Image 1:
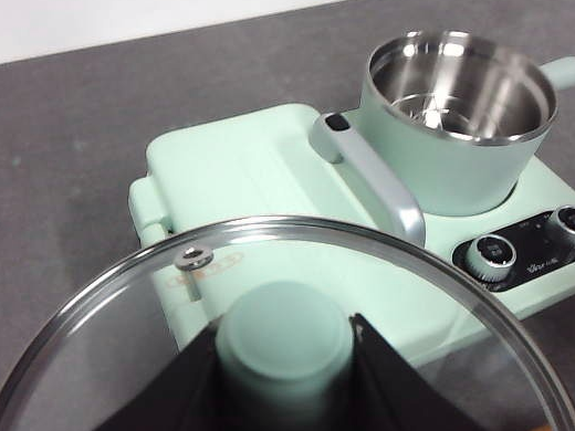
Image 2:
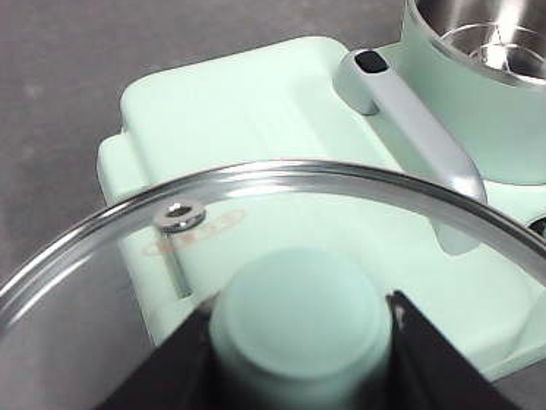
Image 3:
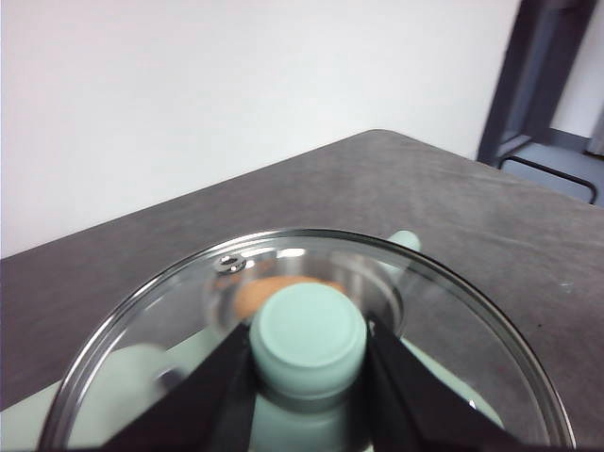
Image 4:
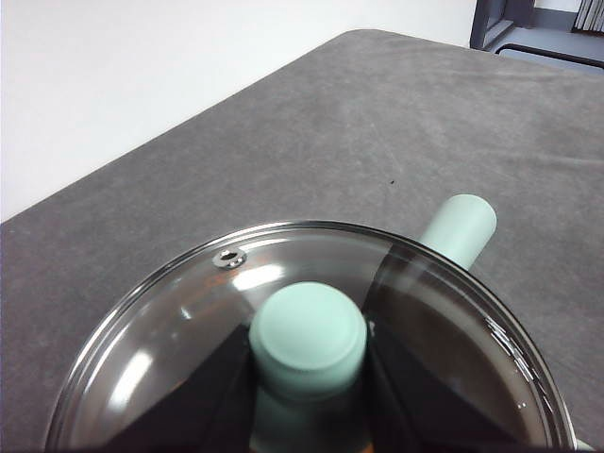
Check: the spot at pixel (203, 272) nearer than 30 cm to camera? yes
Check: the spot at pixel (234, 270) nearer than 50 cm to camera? yes
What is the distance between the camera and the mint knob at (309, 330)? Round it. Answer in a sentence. From where the picture was taken, the mint knob at (309, 330) is about 11 cm away.
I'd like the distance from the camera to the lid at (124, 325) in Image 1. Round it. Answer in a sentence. Relative to the camera, the lid at (124, 325) in Image 1 sits at a depth of 17 cm.
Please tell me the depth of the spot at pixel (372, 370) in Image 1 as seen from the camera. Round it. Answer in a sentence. The spot at pixel (372, 370) in Image 1 has a depth from the camera of 9 cm.
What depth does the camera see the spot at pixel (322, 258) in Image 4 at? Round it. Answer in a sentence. Relative to the camera, the spot at pixel (322, 258) in Image 4 sits at a depth of 19 cm.
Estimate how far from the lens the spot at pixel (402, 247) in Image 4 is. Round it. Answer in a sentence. Relative to the camera, the spot at pixel (402, 247) in Image 4 sits at a depth of 19 cm.
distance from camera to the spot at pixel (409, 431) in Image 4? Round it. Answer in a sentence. The spot at pixel (409, 431) in Image 4 is at a depth of 7 cm.
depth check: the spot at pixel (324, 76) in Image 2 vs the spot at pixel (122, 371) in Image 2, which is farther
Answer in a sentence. Of the spot at pixel (324, 76) in Image 2 and the spot at pixel (122, 371) in Image 2, the camera is farther from the spot at pixel (324, 76) in Image 2.
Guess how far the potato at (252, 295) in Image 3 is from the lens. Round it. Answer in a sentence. Seen from the camera, the potato at (252, 295) in Image 3 lies at a depth of 18 cm.
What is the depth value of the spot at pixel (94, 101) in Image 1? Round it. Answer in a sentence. The spot at pixel (94, 101) in Image 1 sits 60 cm from the camera.
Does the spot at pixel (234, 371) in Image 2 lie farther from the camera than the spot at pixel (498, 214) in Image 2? no
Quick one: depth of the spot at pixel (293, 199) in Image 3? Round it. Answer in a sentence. The camera is separated from the spot at pixel (293, 199) in Image 3 by 73 cm.
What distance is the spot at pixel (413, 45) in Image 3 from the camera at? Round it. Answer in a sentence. In camera coordinates, the spot at pixel (413, 45) in Image 3 has a depth of 100 cm.
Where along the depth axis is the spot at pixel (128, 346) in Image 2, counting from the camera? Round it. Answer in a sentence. The spot at pixel (128, 346) in Image 2 has a depth from the camera of 17 cm.
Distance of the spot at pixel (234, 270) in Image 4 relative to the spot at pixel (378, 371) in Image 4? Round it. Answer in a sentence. The real-world distance between the spot at pixel (378, 371) in Image 4 and the spot at pixel (234, 270) in Image 4 is approximately 11 cm.
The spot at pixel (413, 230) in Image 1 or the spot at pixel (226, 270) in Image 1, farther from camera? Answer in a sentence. For the spot at pixel (413, 230) in Image 1 versus the spot at pixel (226, 270) in Image 1, the deeper object is the spot at pixel (413, 230) in Image 1.
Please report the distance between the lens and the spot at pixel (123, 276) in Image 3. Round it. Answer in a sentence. The camera sees the spot at pixel (123, 276) in Image 3 at a depth of 54 cm.
